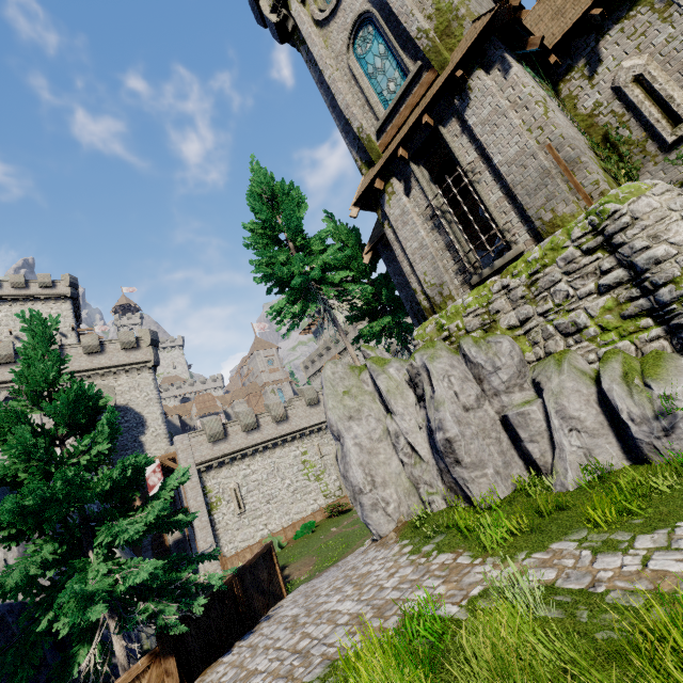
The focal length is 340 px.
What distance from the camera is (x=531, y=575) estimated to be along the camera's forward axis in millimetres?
4473

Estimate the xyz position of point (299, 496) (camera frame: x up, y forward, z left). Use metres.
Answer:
(-14.06, 30.92, 3.82)

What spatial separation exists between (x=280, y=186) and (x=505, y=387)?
47.8 ft

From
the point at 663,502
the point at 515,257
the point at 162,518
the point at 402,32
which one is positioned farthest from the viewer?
the point at 402,32

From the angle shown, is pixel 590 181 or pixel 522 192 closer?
pixel 590 181

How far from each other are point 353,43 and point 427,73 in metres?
4.60

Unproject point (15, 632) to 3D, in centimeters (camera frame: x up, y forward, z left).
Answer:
(-776, 911, 870)

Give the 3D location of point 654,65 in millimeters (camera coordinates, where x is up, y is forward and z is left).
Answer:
(7333, 9078, -8326)

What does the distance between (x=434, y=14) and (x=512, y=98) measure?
14.6 feet

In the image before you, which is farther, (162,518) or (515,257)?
(515,257)

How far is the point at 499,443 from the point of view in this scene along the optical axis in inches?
322

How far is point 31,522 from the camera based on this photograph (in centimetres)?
744

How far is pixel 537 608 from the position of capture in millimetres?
3705

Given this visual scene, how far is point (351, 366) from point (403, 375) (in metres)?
3.36

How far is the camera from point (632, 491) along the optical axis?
5.09 m

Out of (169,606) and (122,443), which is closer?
(169,606)

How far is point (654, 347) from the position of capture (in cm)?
672

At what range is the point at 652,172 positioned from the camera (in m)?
9.41

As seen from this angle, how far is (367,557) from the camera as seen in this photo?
8.90 metres

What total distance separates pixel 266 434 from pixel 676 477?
96.9ft

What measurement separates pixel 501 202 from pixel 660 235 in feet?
13.3

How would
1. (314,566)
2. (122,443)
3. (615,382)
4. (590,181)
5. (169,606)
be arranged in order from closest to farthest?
(615,382)
(169,606)
(590,181)
(314,566)
(122,443)

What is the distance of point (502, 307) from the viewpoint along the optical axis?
31.4 feet
